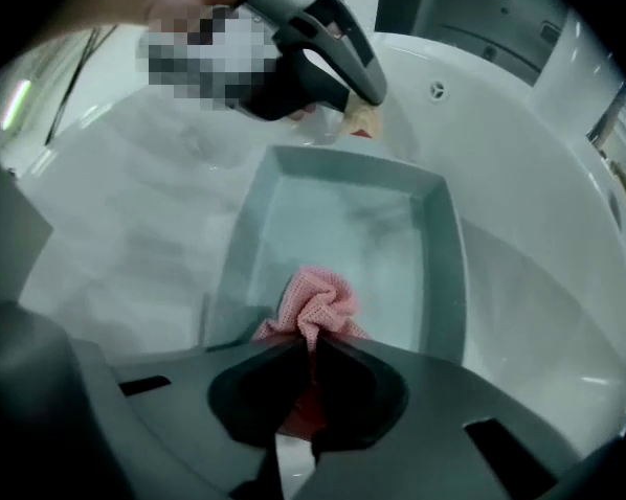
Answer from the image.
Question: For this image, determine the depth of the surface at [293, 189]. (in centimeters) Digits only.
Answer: 15

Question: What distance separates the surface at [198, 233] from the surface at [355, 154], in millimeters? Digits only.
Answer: 165

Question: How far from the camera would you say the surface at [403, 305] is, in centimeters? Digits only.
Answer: 11

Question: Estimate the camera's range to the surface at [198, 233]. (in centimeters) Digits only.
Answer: 14

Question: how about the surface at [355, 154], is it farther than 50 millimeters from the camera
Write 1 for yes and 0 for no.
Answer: 1

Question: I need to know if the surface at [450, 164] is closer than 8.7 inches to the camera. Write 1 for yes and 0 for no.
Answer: 1

